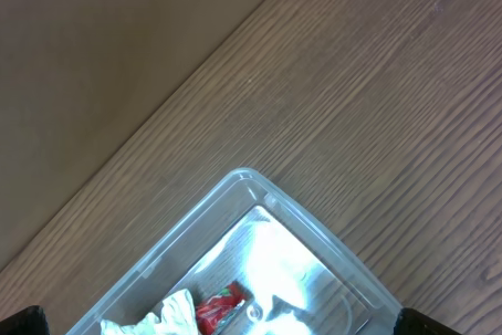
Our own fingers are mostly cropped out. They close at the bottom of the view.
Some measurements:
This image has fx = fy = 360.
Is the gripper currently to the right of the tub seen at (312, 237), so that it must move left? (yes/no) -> No
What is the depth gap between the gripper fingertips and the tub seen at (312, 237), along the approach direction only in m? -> Around 0.238 meters
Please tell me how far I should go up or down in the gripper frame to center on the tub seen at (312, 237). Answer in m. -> 0.116 meters down
